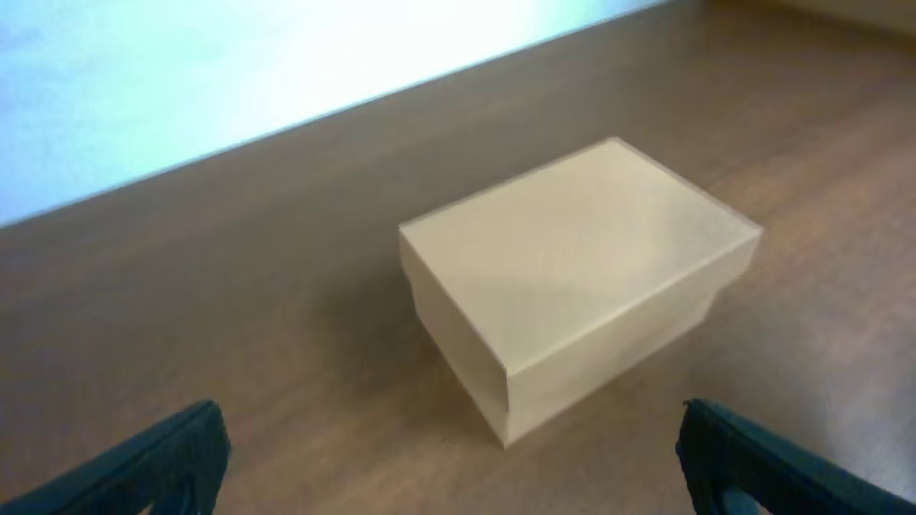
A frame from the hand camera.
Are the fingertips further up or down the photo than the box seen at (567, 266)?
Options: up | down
down
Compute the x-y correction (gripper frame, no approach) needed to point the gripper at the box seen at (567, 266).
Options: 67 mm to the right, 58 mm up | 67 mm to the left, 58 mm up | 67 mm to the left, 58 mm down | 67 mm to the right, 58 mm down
67 mm to the right, 58 mm down
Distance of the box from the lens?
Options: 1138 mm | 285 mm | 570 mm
285 mm
